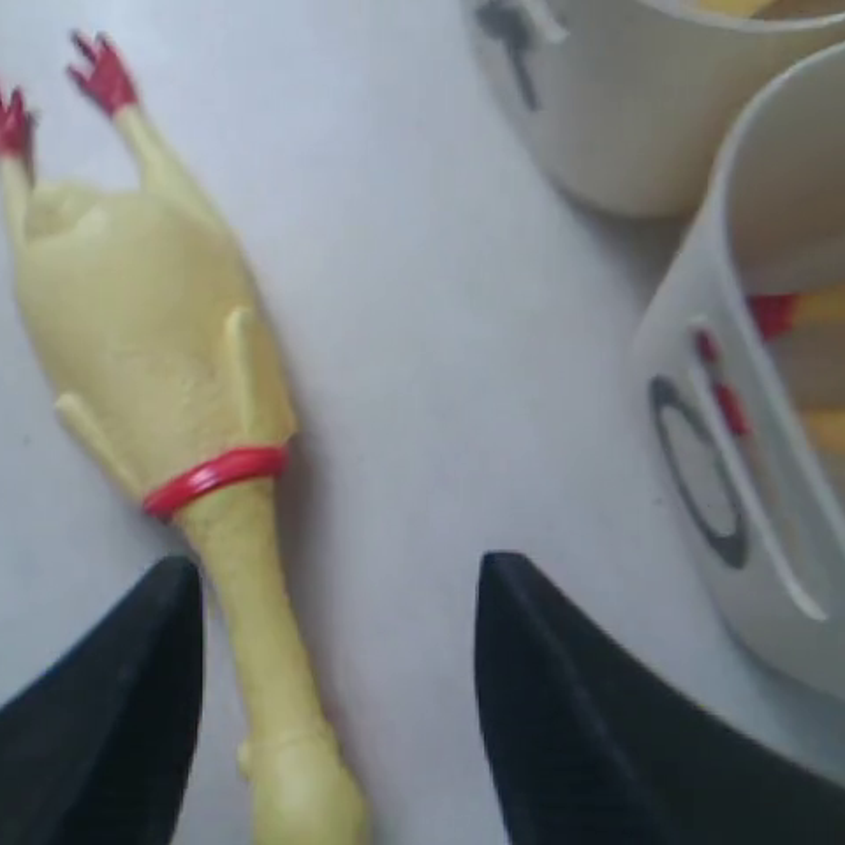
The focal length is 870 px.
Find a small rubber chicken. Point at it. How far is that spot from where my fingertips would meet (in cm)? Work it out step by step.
Where the fingertips would meet: pixel (334, 616), depth ≈ 12.0 cm
Small rubber chicken: pixel (152, 338), depth ≈ 29.5 cm
Ahead = object depth − fingertip depth = 29.5 − 12.0 = 17.5 cm
Right of the fingertips ≈ -6.3 cm
Down from the fingertips ≈ -4.8 cm
Straight-line distance = √(ahead² + right² + down²) = √(17.5² + (-6.3)² + (-4.8)²) = 19.2 cm
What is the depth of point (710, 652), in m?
0.318
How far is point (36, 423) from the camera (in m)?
0.369
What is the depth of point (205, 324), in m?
0.304
